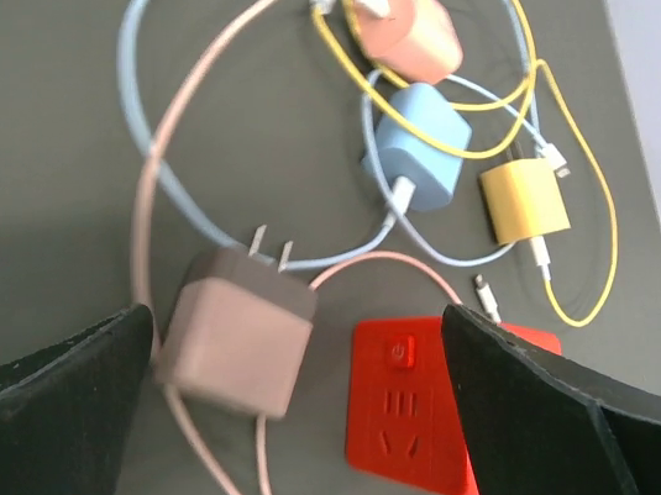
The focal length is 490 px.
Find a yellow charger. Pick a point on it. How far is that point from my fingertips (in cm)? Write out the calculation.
Where the fingertips would meet: at (296, 316), depth ≈ 14.9 cm
Yellow charger: at (522, 201), depth ≈ 25.8 cm
Ahead = object depth − fingertip depth = 25.8 − 14.9 = 10.9 cm
Right of the fingertips ≈ 11.8 cm
Down from the fingertips ≈ -4.6 cm
Distance = √(ahead² + right² + down²) = √(10.9² + 11.8² + (-4.6)²) = 16.7 cm
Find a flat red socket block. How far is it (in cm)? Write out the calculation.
Position in the image: (433, 401)
Edge pixels: (412, 319), (412, 485)
Size in pixels = 485 − 319 = 166 px
Physical size ≈ 5.7 cm
Distance from the camera = focal length × physical size / size in pixels = 490 × 5.7 / 166 = 16.8 cm
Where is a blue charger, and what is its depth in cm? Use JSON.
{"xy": [419, 149], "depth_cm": 21.0}
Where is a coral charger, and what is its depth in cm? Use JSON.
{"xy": [410, 24], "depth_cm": 20.4}
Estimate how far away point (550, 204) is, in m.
0.265
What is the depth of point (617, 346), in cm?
34.8
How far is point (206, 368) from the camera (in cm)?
13.8
